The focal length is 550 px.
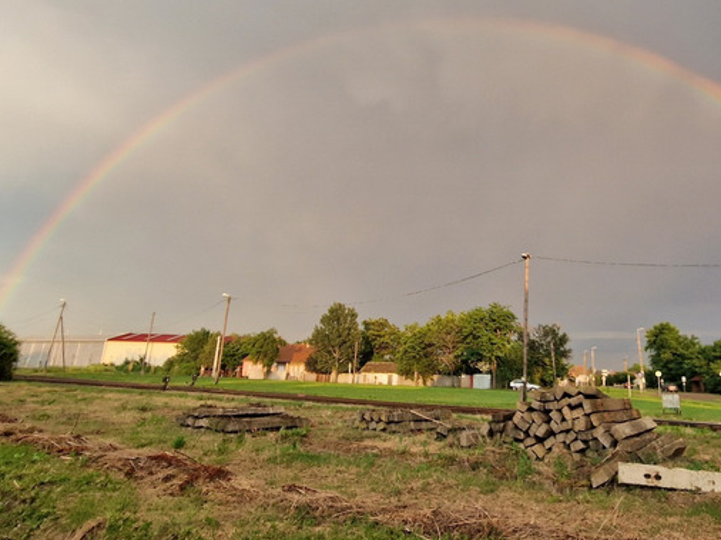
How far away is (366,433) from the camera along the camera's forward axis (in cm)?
2255

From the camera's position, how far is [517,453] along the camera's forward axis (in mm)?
17552

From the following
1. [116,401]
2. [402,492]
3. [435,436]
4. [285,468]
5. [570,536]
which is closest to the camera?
[570,536]

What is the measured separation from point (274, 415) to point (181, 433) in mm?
3366

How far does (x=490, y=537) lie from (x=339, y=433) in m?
13.4

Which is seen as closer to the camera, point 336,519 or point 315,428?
point 336,519

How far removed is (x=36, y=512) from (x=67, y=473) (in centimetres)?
245

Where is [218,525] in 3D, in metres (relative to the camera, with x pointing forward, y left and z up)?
(9.97, 2.09, -4.06)

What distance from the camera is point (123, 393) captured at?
43.8 m

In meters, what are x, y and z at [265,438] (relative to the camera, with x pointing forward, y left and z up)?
(20.91, 2.93, -5.77)

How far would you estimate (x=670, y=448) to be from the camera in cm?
1463

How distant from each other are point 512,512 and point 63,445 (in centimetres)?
1218

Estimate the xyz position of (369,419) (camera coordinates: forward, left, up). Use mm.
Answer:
(23928, -742, -6130)

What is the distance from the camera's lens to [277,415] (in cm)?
2354

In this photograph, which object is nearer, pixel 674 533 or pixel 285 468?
pixel 674 533

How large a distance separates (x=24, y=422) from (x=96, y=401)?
12428 mm

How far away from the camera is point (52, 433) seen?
20382 millimetres

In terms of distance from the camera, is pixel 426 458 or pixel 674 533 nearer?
pixel 674 533

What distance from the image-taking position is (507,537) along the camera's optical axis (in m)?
8.84

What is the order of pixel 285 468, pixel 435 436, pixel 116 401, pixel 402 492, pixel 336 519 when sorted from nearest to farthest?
pixel 336 519 < pixel 402 492 < pixel 285 468 < pixel 435 436 < pixel 116 401

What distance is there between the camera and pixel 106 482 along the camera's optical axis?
13090 mm

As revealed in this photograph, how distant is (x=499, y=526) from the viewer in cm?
917

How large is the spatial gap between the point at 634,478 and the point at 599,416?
14.0 ft
